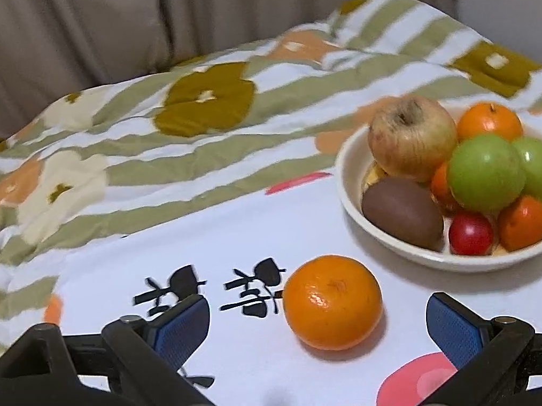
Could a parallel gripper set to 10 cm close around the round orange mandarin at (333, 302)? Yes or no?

yes

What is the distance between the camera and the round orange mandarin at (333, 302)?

about 21.6 cm

